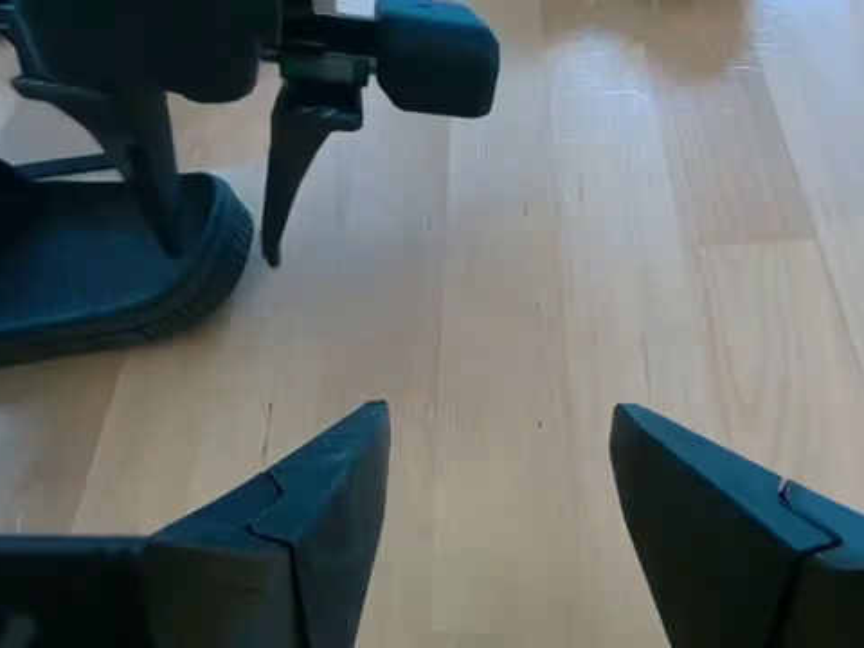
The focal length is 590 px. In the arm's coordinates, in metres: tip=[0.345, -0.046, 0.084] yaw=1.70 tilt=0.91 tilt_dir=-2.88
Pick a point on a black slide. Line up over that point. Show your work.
Black slide: at (18, 270)
Where the gripper would land: (519, 540)
Error right in the image ≈ -0.224 m
Error up in the image ≈ 0.125 m
Image right, in the arm's axes = (cos(yaw), sin(yaw)) = (cos(1.70), sin(1.70)) = (-0.129, 0.992)
Image up, in the arm's axes = (-sin(yaw), cos(yaw)) = (-0.992, -0.129)
Move = error right × image right + error up × image up = -0.224 × (-0.129, 0.992) + 0.125 × (-0.992, -0.129) = (-0.095, -0.238) m
New position = tip + move = (0.345, -0.046) + (-0.095, -0.238) = (0.250, -0.284) m
Length of the move = √((-0.095)² + (-0.238)²) = 0.256 m
Lined up before the move (within 0.02 m)? 0.256 ≥ 0.02, so no
